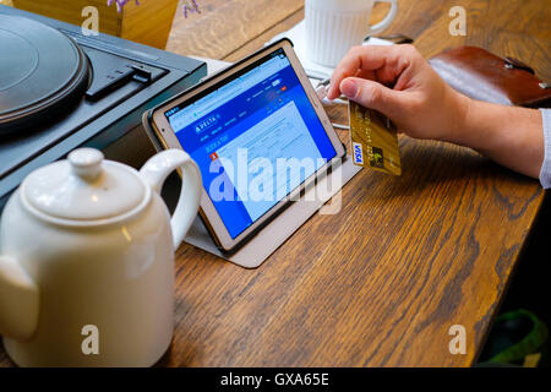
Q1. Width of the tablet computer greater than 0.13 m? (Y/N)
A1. Y

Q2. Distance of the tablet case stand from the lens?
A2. 0.79 m

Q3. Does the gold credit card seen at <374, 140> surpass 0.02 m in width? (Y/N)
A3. Y

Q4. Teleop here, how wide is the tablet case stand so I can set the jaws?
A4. 0.18 m

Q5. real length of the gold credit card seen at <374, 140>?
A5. 0.09 m

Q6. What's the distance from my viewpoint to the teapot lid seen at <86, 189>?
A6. 0.58 m

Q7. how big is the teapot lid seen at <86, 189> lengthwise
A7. 0.09 m

